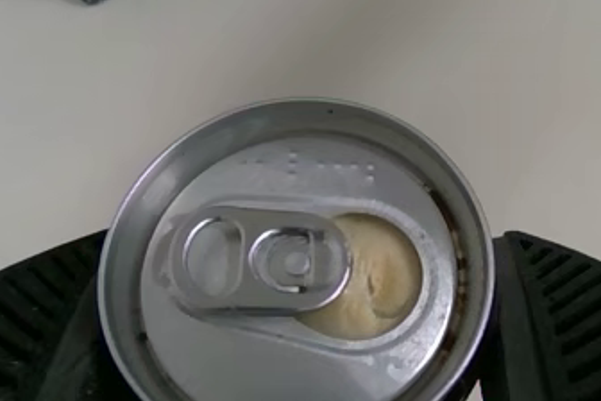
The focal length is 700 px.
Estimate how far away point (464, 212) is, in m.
0.111
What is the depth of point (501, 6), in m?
0.407
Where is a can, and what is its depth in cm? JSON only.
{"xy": [256, 249], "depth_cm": 10.1}
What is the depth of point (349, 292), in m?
0.102
